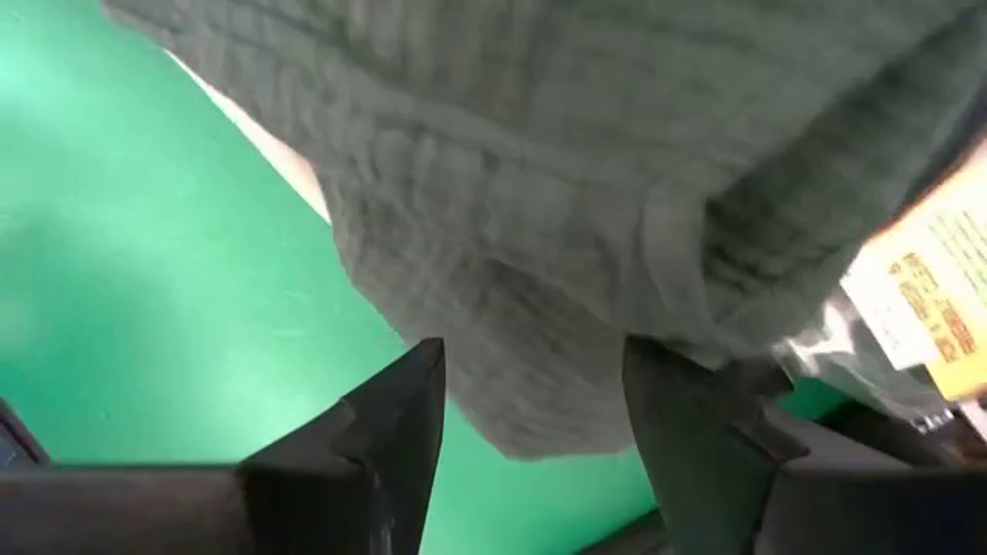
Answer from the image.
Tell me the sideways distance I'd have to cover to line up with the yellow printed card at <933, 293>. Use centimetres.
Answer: right: 12.4 cm
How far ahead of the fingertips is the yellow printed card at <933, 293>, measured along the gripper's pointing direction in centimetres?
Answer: approximately 4.4 cm
